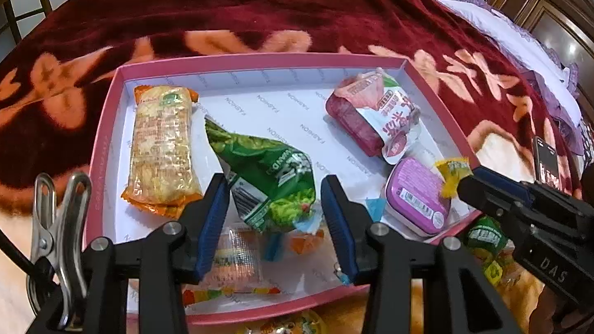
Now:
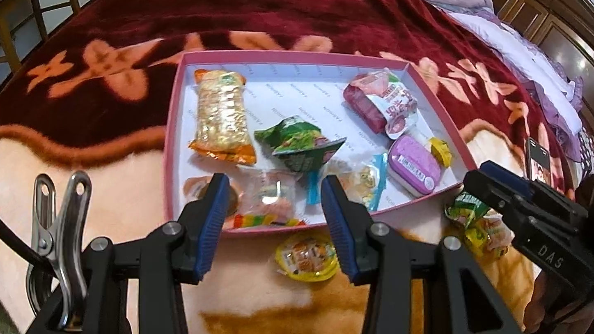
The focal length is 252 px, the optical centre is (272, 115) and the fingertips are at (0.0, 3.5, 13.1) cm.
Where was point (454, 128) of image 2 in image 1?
[461, 136]
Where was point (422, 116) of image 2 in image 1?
[425, 126]
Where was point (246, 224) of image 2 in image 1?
[198, 299]
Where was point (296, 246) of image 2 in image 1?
[262, 327]
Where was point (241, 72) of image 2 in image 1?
[192, 85]
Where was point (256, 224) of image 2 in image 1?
[212, 297]
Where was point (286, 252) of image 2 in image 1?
out of view
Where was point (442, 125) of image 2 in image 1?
[448, 134]
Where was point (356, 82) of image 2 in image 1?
[343, 90]
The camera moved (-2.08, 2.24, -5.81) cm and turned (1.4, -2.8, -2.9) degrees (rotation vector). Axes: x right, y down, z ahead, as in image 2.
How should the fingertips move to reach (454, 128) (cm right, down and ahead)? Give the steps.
Match in image 1: (461, 136)
Lens distortion: too large to triangulate
Depth by eye ≈ 22.5 cm
Right of the camera ≈ 20.0 cm
Down from the camera ≈ 1.4 cm
Offset = (right, down, depth) - fingertips = (20.0, 1.4, 22.5) - (0.0, 3.5, 13.1) = (20.0, -2.1, 9.4) cm
Would closing now pinch that exact spot? no
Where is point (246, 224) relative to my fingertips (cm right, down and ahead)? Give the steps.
Match in image 1: (198, 299)
Lens distortion: too large to triangulate
Depth by eye ≈ 15.2 cm
Right of the camera ≈ -1.7 cm
Down from the camera ≈ 7.0 cm
Offset = (right, down, depth) - fingertips = (-1.7, 7.0, 15.2) - (0.0, 3.5, 13.1) = (-1.7, 3.5, 2.1) cm
Would closing now pinch that exact spot? no
